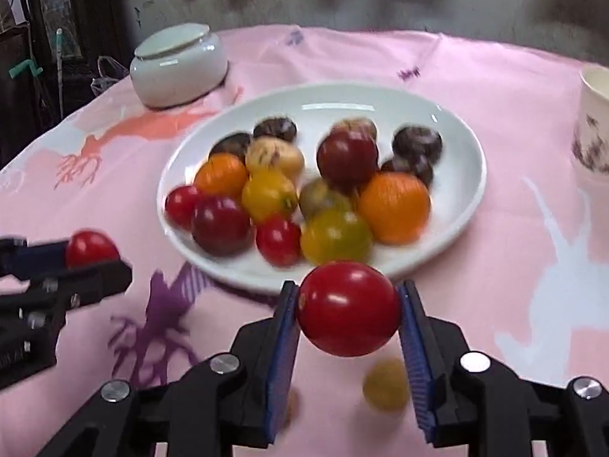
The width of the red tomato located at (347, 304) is 3.0 cm.
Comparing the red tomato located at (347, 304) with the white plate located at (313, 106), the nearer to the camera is the red tomato.
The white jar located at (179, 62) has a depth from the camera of 41.7 cm.
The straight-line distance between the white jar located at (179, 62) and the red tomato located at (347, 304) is 42.7 cm.
